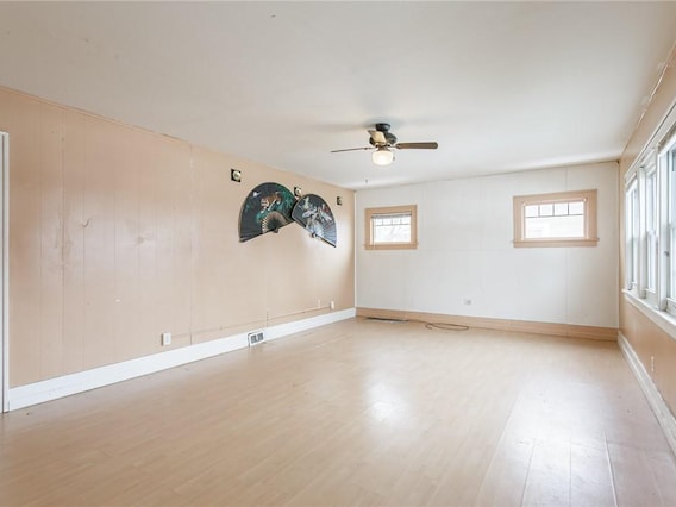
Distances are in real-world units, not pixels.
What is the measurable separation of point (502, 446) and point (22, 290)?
3940mm

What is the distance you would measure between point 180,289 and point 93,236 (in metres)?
1.10

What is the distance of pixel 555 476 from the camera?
204 cm

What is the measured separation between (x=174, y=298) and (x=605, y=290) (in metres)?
5.91

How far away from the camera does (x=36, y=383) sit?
326 centimetres

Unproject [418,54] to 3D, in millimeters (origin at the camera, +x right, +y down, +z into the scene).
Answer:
(555, -1370, 2499)

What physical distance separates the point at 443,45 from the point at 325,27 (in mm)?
785

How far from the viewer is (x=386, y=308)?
736cm

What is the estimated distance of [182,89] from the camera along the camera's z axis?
10.2ft

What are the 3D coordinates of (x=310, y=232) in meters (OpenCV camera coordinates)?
(-0.48, -0.36, 6.44)

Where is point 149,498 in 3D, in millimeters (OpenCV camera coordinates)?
(-978, 1273, 1949)

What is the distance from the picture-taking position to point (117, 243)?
3840 millimetres

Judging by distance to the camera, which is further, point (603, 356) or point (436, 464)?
point (603, 356)

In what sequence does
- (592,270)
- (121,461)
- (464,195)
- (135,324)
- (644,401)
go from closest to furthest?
(121,461)
(644,401)
(135,324)
(592,270)
(464,195)

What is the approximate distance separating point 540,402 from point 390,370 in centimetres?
149

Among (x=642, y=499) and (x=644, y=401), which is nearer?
(x=642, y=499)

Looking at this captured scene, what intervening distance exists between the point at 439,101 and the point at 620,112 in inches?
72.0

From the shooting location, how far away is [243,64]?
2.68m

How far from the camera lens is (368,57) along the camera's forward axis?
2554mm

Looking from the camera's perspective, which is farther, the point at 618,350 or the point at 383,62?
the point at 618,350

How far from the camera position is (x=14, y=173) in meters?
3.16

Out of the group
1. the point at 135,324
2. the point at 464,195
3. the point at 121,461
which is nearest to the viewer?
the point at 121,461

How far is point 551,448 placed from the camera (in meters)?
2.35
